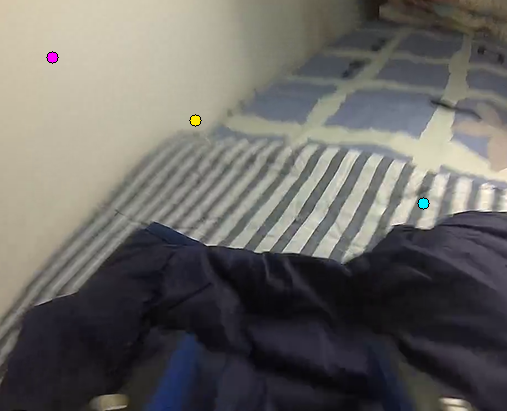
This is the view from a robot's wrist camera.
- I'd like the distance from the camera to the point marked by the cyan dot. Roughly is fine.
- around 10 inches
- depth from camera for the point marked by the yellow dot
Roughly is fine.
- around 20 inches
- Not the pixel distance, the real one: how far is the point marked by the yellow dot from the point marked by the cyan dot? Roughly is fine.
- around 14 inches
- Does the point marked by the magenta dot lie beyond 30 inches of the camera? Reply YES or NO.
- NO
